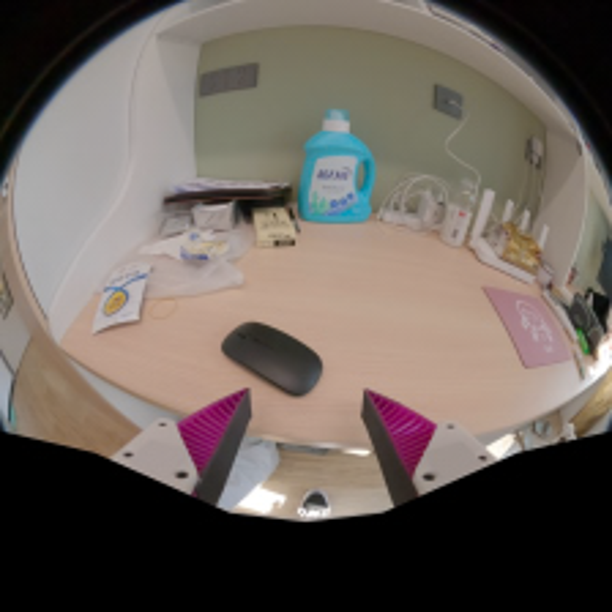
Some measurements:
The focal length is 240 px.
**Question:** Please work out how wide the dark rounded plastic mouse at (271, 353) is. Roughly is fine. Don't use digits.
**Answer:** two inches

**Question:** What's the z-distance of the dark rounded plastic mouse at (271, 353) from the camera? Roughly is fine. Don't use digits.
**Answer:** nine inches

